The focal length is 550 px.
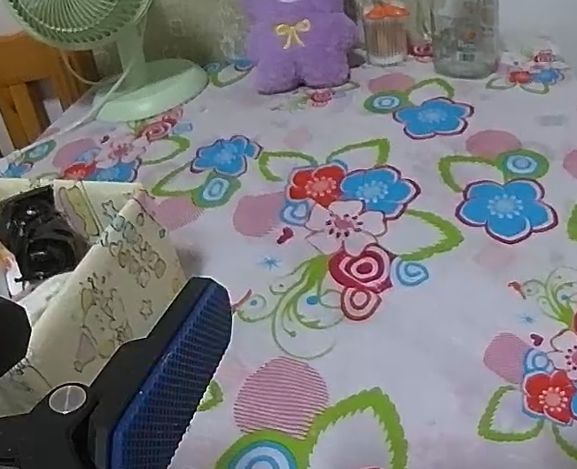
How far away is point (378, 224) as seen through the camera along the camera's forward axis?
42.6 centimetres

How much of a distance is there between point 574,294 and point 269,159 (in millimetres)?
321

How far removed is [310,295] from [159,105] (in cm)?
41.3

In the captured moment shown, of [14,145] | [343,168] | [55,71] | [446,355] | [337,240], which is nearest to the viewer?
[446,355]

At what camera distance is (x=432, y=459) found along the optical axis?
0.264 meters

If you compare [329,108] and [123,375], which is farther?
[329,108]

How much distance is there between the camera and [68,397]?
0.285 ft

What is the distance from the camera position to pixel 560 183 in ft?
1.365

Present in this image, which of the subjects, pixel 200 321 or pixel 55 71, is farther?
pixel 55 71

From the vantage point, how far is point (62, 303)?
27.2 cm

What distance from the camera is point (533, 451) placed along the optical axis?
250 millimetres

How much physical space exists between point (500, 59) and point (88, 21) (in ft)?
1.698

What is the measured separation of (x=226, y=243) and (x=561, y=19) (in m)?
0.575

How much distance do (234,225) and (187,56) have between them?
0.455 m

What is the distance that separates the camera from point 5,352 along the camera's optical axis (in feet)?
0.448

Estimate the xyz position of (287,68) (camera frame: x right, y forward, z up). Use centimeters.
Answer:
(-0.5, 64.5, 19.9)

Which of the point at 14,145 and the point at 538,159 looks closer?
the point at 538,159

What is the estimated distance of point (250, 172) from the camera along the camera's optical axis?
0.526 meters

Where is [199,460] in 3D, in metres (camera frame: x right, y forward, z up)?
(-0.056, 0.293, -0.129)

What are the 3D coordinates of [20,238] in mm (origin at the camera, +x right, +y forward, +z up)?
(-185, 344, -10)

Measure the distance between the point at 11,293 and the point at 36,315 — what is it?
0.300 feet

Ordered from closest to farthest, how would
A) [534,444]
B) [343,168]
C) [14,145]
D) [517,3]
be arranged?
[534,444], [343,168], [517,3], [14,145]

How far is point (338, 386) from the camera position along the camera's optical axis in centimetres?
31.7
